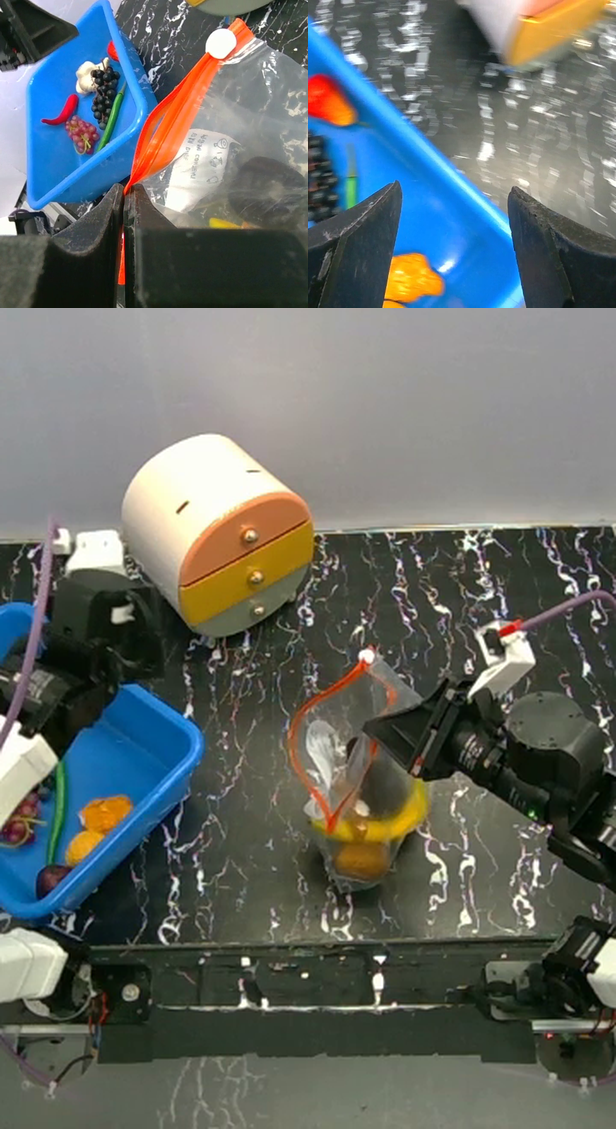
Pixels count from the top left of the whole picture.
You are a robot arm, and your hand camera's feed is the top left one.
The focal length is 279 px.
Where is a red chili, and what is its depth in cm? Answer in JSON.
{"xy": [69, 108], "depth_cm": 73.0}
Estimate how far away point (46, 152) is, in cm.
61.9
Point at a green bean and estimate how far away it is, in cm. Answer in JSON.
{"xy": [111, 119], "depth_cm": 61.8}
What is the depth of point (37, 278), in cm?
3.9
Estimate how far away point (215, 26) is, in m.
0.530
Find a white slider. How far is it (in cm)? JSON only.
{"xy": [221, 43], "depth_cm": 15.5}
